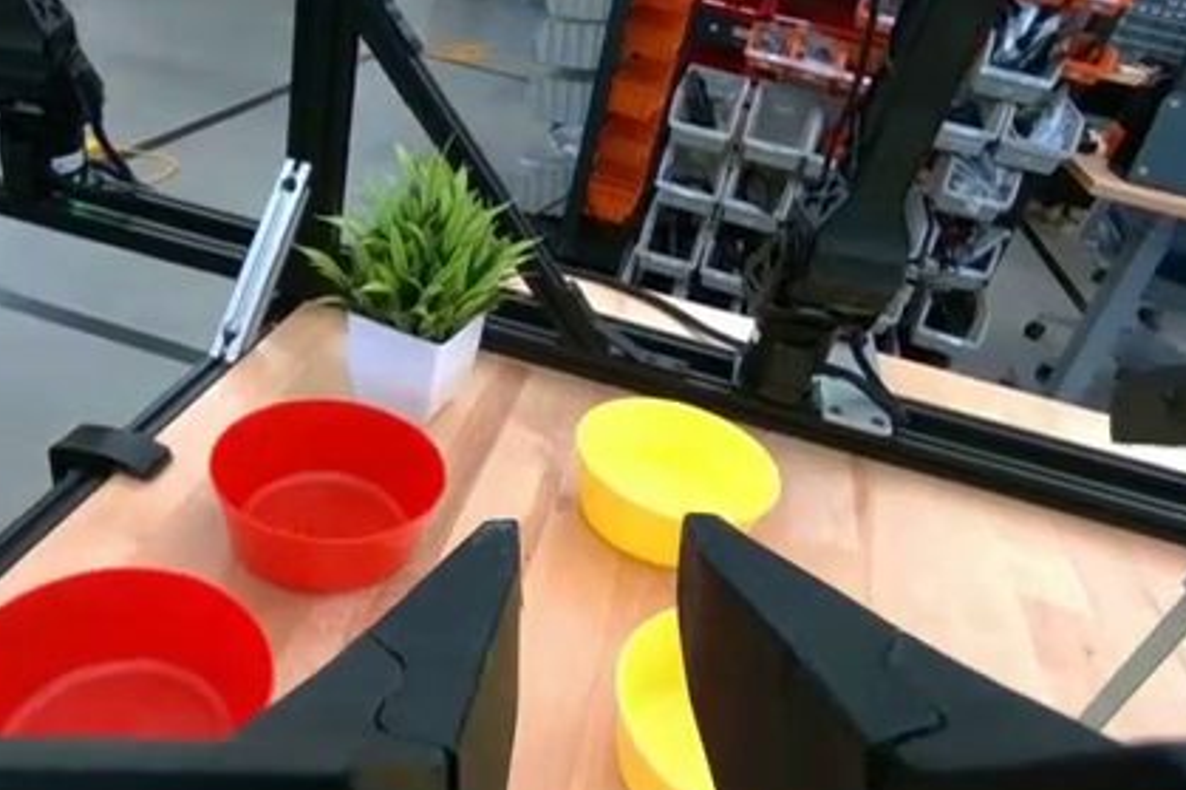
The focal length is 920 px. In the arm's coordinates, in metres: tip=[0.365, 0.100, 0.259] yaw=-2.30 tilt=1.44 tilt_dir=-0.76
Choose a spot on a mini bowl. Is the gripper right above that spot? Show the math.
Mini bowl: pixel (123, 655)
Where the gripper would land: below the image
Error right in the image: about -0.135 m
Error up in the image: about 0.202 m
Image right, in the arm's axes = (cos(yaw), sin(yaw)) = (cos(-2.30), sin(-2.30)) = (-0.666, -0.746)
Image up, in the arm's axes = (-sin(yaw), cos(yaw)) = (0.746, -0.666)
Move = error right * image right + error up * image up = -0.135 * (-0.666, -0.746) + 0.202 * (0.746, -0.666) = (0.241, -0.034) m
Goal = tip + move = (0.365, 0.100) + (0.241, -0.034) = (0.606, 0.066) m
Length of the move = sqrt(0.241^2 + (-0.034)^2) = 0.243 m
Lined up (within 0.02 m)? 0.243 >= 0.02, so no
